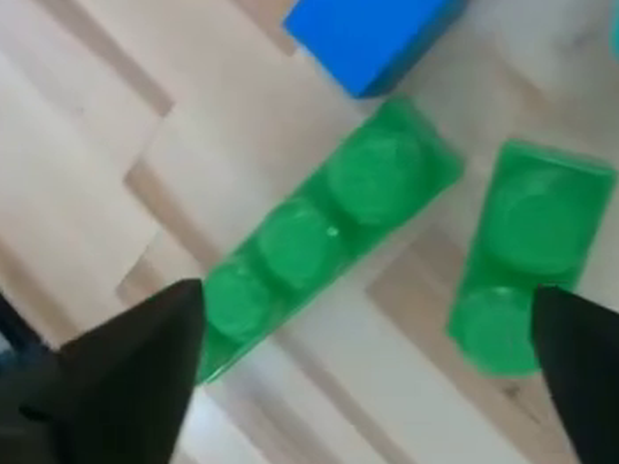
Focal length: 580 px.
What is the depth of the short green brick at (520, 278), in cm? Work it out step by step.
True size ≈ 6.3 cm
Opposite edges: (489, 374), (562, 152)
Size in pixels = √((562 − 489)² + (374 − 152)²) = 234 px
Depth = focal length × true size / size in pixels = 580 × 6.3 / 234 = 15.6 cm
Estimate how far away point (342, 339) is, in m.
0.213
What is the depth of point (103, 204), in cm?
24.3
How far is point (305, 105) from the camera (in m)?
0.198
